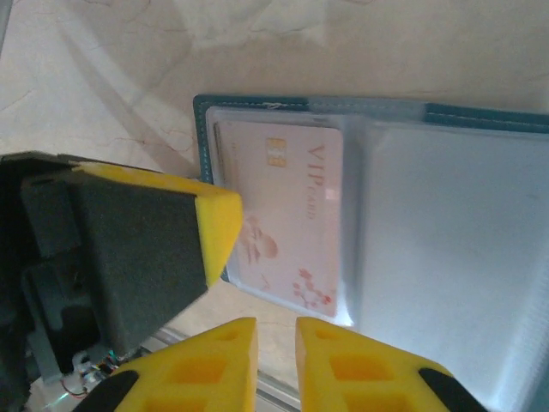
measured depth of point <58, 353> (metres) ... 0.102
distance to point <428, 292> minus distance to point <504, 25> (metres) ... 0.022
point <497, 394> z distance from camera (metres) ... 0.113
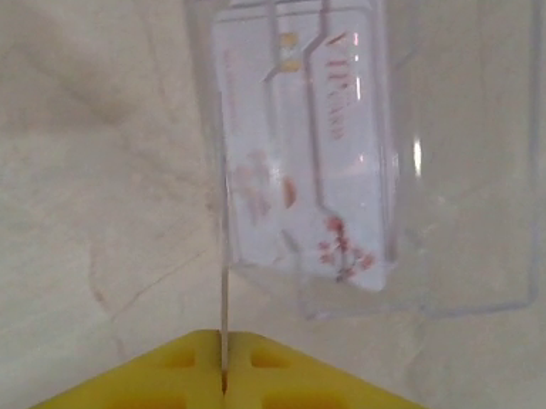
measured depth of point <57, 61> (metres) ... 0.176
point <161, 408> z distance from camera (metres) ... 0.072
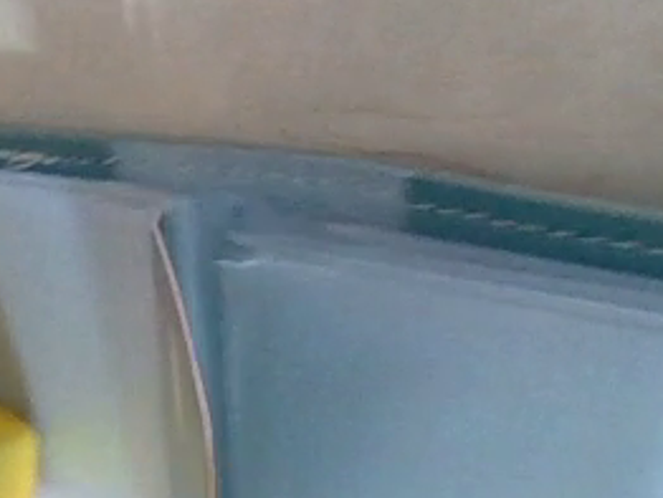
measured depth of point <507, 329> (metres) ... 0.105
point <454, 46> z distance from camera (metres) ... 0.102
